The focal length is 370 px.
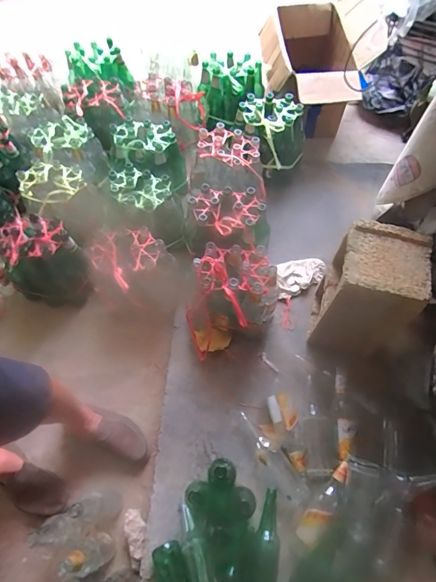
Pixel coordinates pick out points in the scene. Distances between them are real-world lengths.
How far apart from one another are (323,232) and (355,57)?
65.3 cm

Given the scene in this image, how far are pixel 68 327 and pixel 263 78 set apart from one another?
1238 millimetres

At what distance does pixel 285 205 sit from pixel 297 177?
0.135 meters

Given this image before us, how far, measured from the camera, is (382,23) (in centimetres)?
99.0

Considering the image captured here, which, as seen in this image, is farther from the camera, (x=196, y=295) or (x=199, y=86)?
(x=199, y=86)

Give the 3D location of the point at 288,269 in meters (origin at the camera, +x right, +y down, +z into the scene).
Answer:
(0.242, -0.076, 1.273)

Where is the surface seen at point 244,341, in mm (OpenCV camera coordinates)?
(82, 158, 1159)

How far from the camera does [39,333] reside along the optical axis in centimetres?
117.3

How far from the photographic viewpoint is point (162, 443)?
3.408ft

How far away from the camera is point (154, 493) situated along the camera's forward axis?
0.982 meters

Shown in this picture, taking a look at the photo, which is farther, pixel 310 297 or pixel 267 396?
pixel 310 297

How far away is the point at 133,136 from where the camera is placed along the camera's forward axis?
1273 mm

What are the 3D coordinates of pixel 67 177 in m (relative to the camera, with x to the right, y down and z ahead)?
(-0.488, -0.368, 1.192)

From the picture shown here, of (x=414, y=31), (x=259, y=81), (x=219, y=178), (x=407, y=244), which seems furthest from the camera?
(x=259, y=81)

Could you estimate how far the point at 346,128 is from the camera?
1.746 metres

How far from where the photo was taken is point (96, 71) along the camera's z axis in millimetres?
1475

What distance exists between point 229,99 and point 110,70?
20.24 inches

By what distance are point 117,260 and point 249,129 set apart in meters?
0.660

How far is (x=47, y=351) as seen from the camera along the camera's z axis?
1.166 m

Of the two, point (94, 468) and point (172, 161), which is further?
point (172, 161)

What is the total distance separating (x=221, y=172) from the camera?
4.153ft

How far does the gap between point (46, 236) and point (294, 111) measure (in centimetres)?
91.5

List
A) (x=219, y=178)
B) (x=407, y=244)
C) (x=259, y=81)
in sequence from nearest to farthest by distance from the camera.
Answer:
(x=407, y=244)
(x=219, y=178)
(x=259, y=81)
